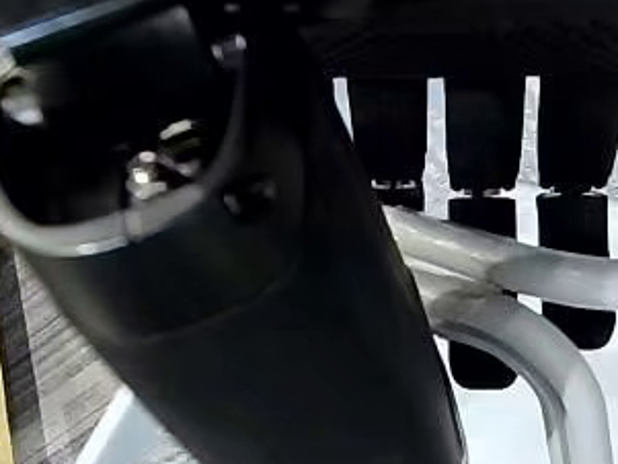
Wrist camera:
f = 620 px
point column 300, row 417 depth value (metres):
0.063
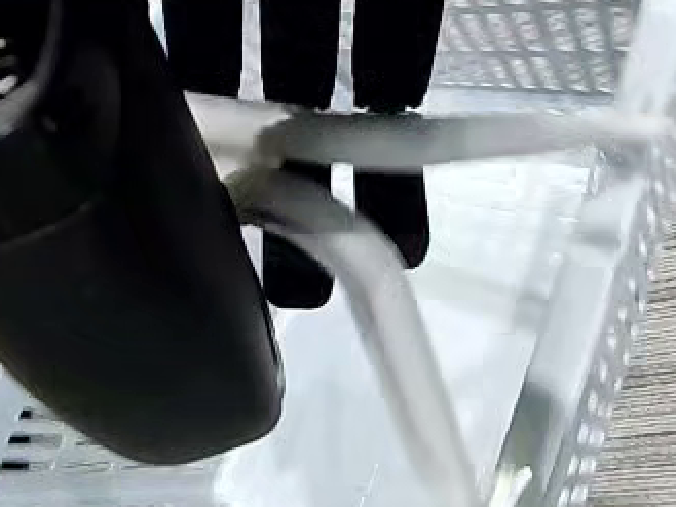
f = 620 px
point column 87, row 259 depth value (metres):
0.059
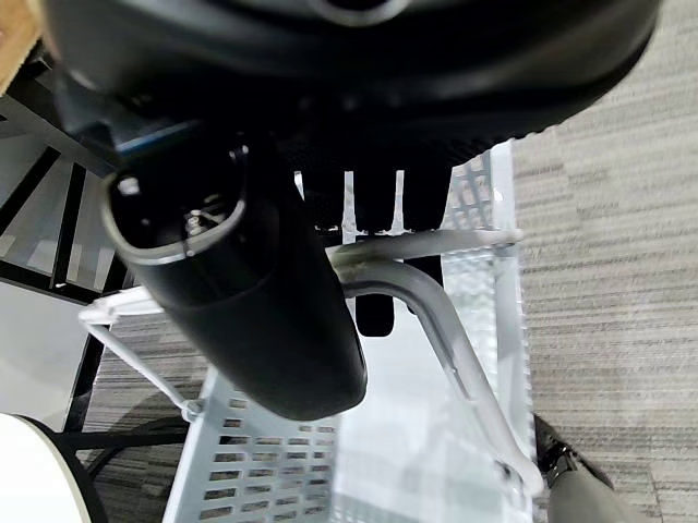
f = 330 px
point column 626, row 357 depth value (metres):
0.505
